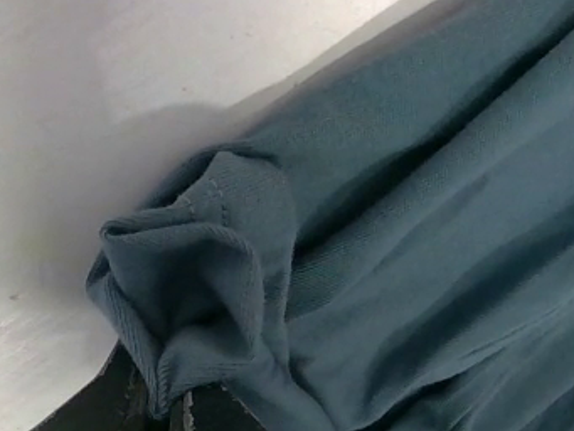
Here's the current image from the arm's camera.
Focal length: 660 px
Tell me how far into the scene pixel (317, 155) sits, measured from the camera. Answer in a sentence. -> The camera's distance to pixel (317, 155) comes out to 14.2cm.
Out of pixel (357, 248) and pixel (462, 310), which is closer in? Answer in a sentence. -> Of pixel (357, 248) and pixel (462, 310), the one in front from the camera's view is pixel (357, 248).
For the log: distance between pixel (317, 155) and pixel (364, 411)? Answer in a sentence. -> Pixel (317, 155) and pixel (364, 411) sit about 8.9cm from each other.
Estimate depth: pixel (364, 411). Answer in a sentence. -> Pixel (364, 411) is at a depth of 19.5cm.
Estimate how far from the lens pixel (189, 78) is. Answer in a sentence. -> In camera coordinates, pixel (189, 78) has a depth of 12.4cm.
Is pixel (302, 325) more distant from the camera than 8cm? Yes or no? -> Yes.
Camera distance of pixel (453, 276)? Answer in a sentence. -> Seen from the camera, pixel (453, 276) lies at a depth of 18.2cm.
